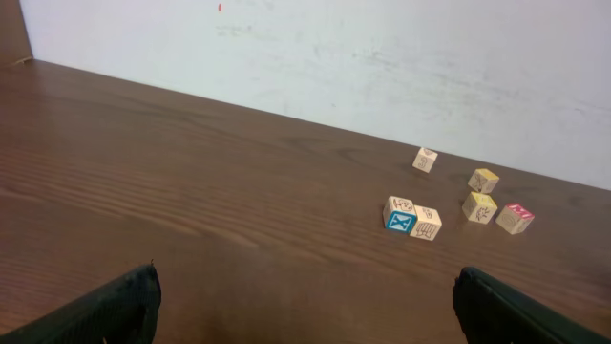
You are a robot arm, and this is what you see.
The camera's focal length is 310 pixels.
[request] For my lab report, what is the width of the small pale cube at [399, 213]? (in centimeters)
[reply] ~3.7 centimeters
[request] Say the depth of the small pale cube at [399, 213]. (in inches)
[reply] ~14.7 inches
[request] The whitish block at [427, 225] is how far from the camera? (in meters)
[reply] ~0.372 meters
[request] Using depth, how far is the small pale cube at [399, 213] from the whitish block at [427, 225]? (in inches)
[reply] ~1.4 inches
